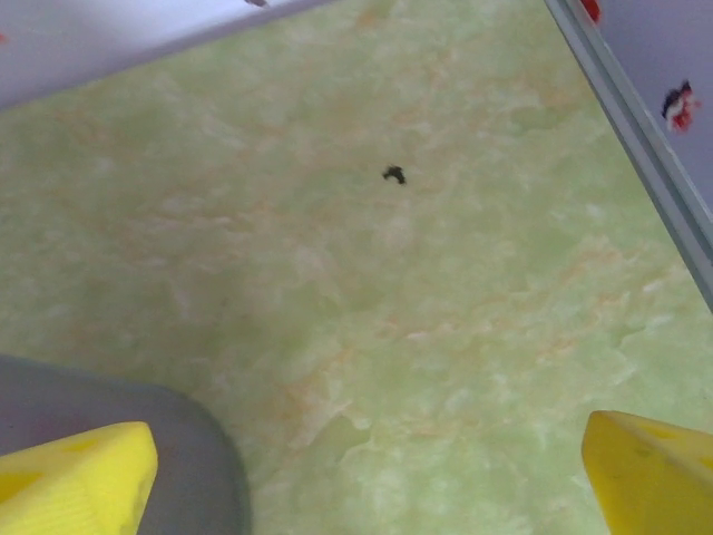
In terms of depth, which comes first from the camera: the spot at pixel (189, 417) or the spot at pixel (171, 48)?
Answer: spot at pixel (189, 417)
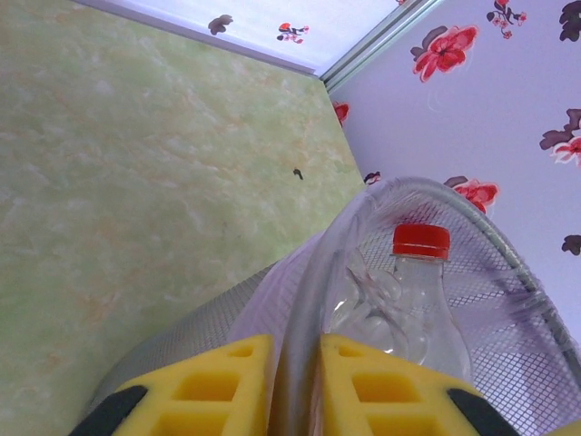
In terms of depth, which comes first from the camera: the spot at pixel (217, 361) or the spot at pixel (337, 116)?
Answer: spot at pixel (217, 361)
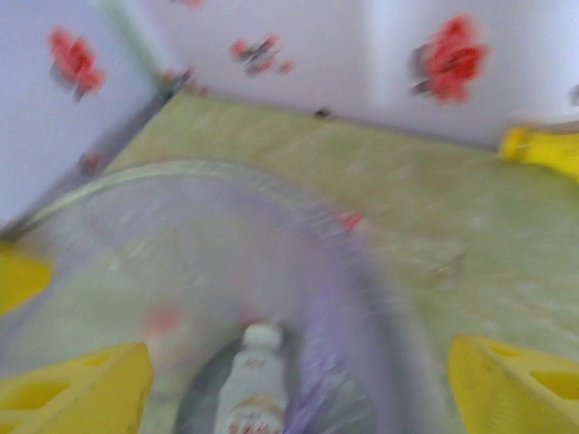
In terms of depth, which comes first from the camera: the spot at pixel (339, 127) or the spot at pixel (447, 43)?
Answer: spot at pixel (447, 43)
